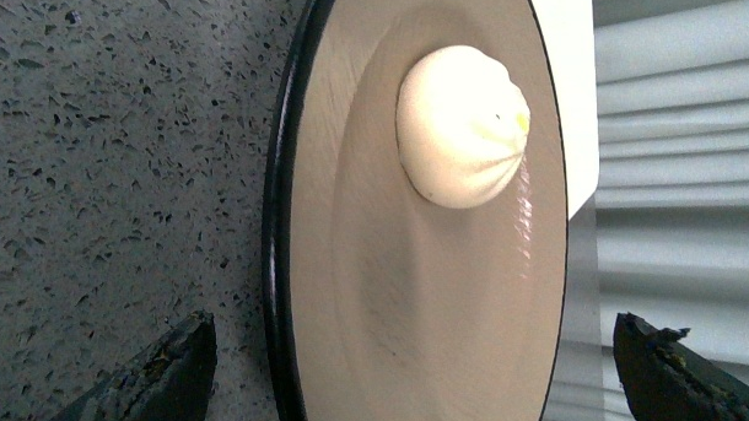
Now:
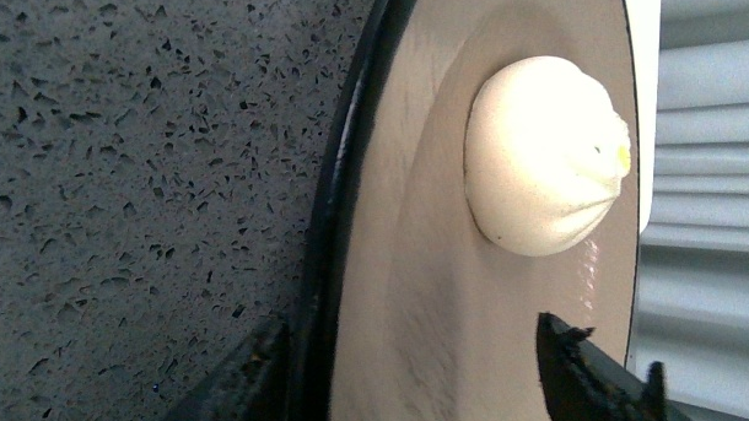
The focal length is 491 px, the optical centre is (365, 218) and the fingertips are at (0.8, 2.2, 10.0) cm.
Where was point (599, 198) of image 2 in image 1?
[504, 155]
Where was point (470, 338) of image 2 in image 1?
[418, 280]
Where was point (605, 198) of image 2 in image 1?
[509, 155]
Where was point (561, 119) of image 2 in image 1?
[468, 95]
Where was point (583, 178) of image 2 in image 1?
[488, 141]
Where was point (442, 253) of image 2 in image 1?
[385, 210]
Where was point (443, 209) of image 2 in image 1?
[382, 174]
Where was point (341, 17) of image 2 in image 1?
[288, 26]
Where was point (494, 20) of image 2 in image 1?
[408, 19]
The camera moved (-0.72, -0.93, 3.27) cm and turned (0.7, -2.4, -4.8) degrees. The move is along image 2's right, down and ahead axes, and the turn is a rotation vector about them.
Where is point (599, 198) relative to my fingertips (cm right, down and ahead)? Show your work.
Same point in image 1: (504, 155)
Lens distortion: small
Without the rotation = (504, 155) rotated by (-0.7, 2.4, 4.8) degrees = (531, 173)
Disparity in x = 531 − 599 = -68 px
Pixels from centre = 531 − 365 = 166 px
Depth = (focal length × move right − pixels from centre × move ahead) / disparity = (491 × (-0.72) − 166 × 3.27) / (-68) = (-353.52 − 542.82) / (-68) = -896.34 / (-68) = 13.2 cm
Right of the camera = (x − centre x) × depth / focal length = (599 − 365) × 13.2 / 491 = 6.3 cm
Down from the camera = (y − centre y) × depth / focal length = (198 − 218) × 13.2 / 491 = -0.5 cm
From the fingertips = (right, down, depth) − fingertips = (6.3, -0.5, 13.2) − (0.8, 2.2, 10.0) = (5.5, -2.7, 3.2) cm
Between the fingers? no
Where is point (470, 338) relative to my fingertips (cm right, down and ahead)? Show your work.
Same point in image 1: (418, 280)
Lens distortion: small
Without the rotation = (418, 280) rotated by (-0.7, 2.4, 4.8) degrees = (433, 292)
Disparity in y = 292 − 338 = -46 px
Pixels from centre = 292 − 218 = 74 px
Depth = (focal length × move down − pixels from centre × move ahead) / disparity = (491 × (-0.93) − 74 × 3.27) / (-46) = (-456.63 − 241.98) / (-46) = -698.61 / (-46) = 15.2 cm
Right of the camera = (x − centre x) × depth / focal length = (470 − 365) × 15.2 / 491 = 3.3 cm
Down from the camera = (y − centre y) × depth / focal length = (338 − 218) × 15.2 / 491 = 3.7 cm
From the fingertips = (right, down, depth) − fingertips = (3.3, 3.7, 15.2) − (0.8, 2.2, 10.0) = (2.5, 1.5, 5.2) cm
Between the fingers? no
